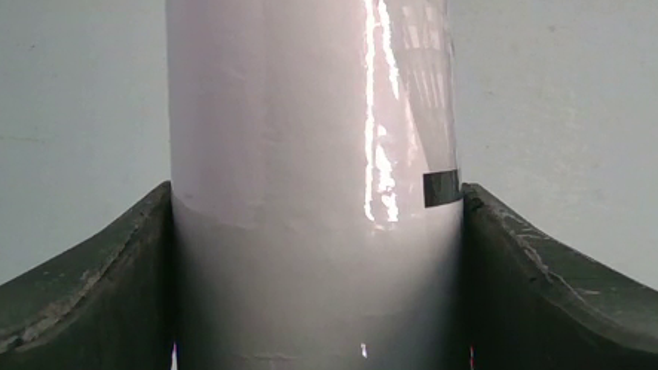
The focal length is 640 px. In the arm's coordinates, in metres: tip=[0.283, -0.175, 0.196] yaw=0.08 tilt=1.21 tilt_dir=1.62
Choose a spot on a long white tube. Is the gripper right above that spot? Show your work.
Long white tube: pixel (308, 37)
Spot straight below the gripper: (324, 197)
Offset right in the image ≈ -0.006 m
Offset up in the image ≈ 0.017 m
Image right, in the arm's axes = (cos(yaw), sin(yaw)) = (cos(0.08), sin(0.08)) = (0.997, 0.080)
Image up, in the arm's axes = (-sin(yaw), cos(yaw)) = (-0.080, 0.997)
Move = offset right × image right + offset up × image up = -0.006 × (0.997, 0.080) + 0.017 × (-0.080, 0.997) = (-0.007, 0.016) m
Target = tip + move = (0.283, -0.175) + (-0.007, 0.016) = (0.276, -0.159) m
Distance to move = √((-0.007)² + 0.016²) = 0.017 m
Lined up (within 0.02 m)? 0.017 < 0.02, so yes
